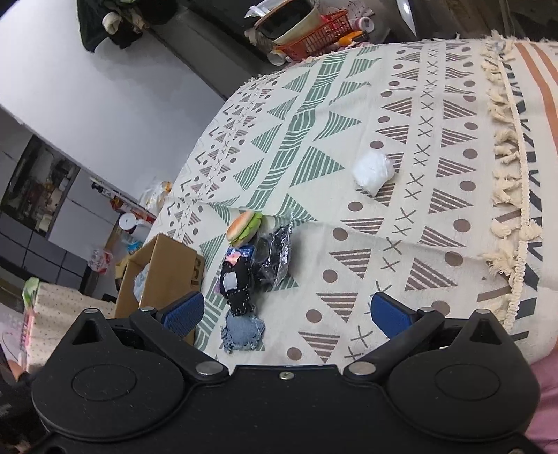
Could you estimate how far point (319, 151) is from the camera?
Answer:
35 cm
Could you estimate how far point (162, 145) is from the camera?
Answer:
143 cm
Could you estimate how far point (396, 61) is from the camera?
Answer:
35 cm
